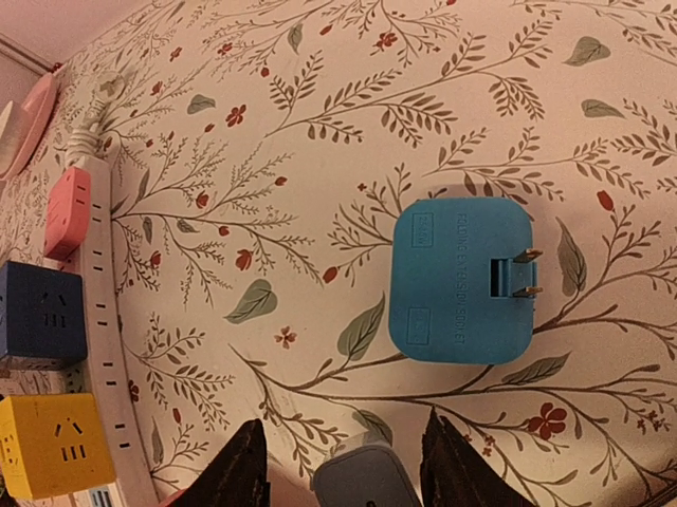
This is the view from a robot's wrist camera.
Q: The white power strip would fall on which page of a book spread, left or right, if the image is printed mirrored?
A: right
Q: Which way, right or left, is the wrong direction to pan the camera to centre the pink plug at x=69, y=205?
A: right
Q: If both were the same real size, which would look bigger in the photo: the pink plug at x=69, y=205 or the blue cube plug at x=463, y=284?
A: the blue cube plug
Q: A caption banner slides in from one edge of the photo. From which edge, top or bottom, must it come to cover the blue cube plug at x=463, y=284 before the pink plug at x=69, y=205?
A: bottom
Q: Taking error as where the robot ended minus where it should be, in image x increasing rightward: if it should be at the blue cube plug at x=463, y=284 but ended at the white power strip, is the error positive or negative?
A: negative
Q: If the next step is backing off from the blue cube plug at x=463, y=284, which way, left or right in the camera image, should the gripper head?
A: left
